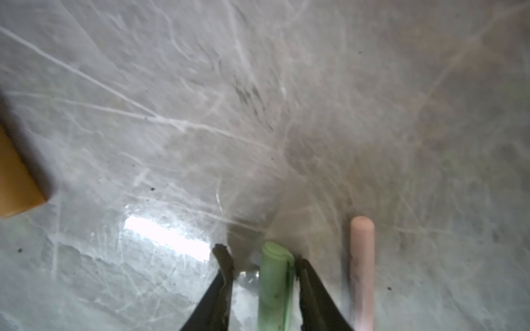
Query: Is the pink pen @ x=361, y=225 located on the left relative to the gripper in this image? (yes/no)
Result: No
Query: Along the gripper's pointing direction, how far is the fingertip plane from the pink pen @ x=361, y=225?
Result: About 0.5 centimeters along the axis.
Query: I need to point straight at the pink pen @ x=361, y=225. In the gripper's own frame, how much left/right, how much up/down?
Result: The gripper should go 4.7 centimeters right and 2.3 centimeters up.
